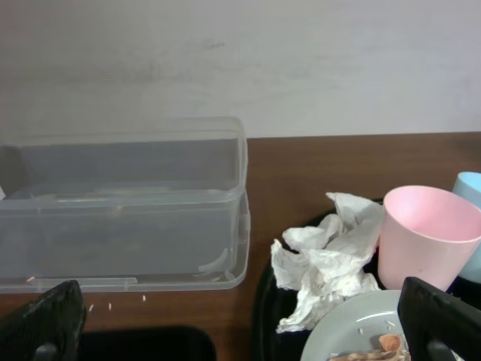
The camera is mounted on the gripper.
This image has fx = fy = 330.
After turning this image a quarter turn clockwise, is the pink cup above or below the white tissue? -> Below.
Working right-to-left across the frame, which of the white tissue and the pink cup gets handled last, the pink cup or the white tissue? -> The white tissue.
